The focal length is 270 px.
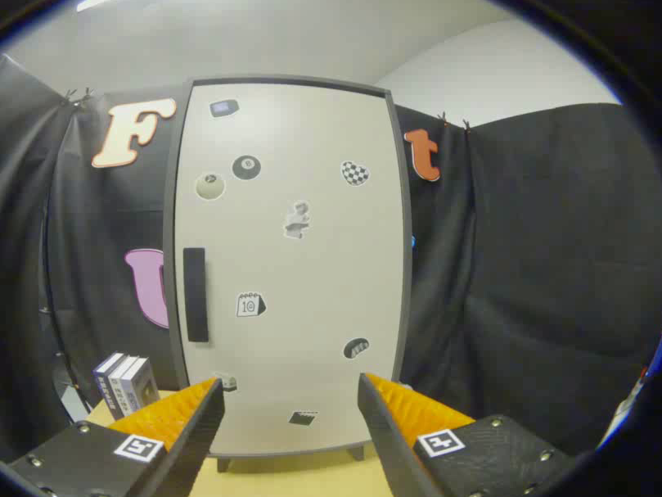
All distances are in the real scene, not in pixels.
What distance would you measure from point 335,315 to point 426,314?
77.8 centimetres

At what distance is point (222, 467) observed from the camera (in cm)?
37.7

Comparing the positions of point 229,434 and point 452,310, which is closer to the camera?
point 229,434

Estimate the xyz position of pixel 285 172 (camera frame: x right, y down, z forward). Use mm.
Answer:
(-68, -137, 400)

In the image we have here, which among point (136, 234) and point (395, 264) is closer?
point (395, 264)

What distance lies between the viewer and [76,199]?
59.4 centimetres

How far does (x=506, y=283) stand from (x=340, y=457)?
0.98 m

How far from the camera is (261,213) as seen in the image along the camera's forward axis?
15.29 inches

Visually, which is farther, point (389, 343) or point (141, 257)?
point (141, 257)

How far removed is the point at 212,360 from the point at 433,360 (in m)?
1.07

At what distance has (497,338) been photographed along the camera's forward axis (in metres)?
0.96

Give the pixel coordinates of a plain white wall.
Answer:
(492, 69)

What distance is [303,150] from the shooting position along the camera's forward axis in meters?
0.41

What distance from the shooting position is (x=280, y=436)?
1.279 ft

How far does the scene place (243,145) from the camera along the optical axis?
15.17 inches

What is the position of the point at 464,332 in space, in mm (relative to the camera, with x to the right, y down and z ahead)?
(651, 432, 1109)

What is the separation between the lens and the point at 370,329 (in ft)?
1.41

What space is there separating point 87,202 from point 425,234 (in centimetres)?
128.6

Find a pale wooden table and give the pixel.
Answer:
(295, 494)
